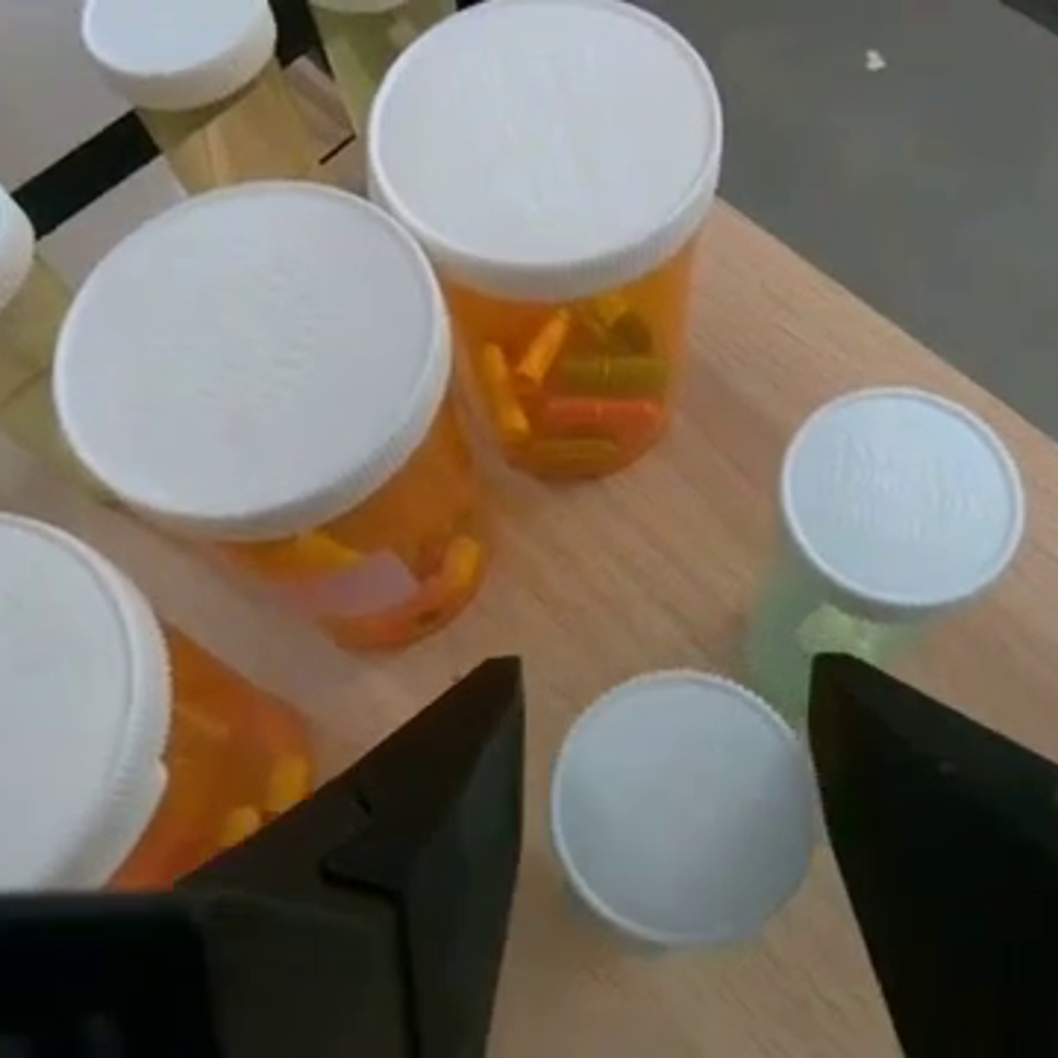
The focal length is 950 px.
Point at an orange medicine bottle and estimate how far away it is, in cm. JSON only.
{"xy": [251, 380], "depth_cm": 10.6}
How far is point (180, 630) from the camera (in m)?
0.16
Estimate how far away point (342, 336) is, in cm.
10.8
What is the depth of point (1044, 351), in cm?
129.3
